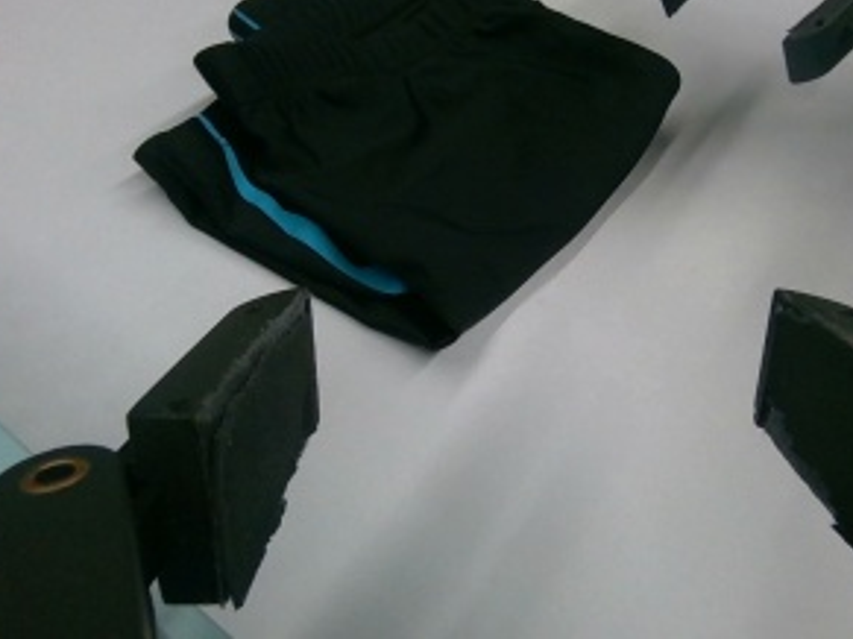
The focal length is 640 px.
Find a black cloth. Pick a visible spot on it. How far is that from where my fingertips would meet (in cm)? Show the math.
Where the fingertips would meet: at (538, 329), depth ≈ 11.4 cm
Black cloth: at (447, 133), depth ≈ 28.3 cm
Forward = object depth - fingertip depth = 28.3 - 11.4 = 16.9 cm
Right of the fingertips ≈ -2.6 cm
Down from the fingertips ≈ -7.6 cm
Distance = sqrt(forward^2 + right^2 + down^2) = sqrt(16.9^2 + (-2.6)^2 + (-7.6)^2) = 18.7 cm
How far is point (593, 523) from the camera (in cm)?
19.9
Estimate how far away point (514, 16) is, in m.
0.32
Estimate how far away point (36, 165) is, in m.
0.26
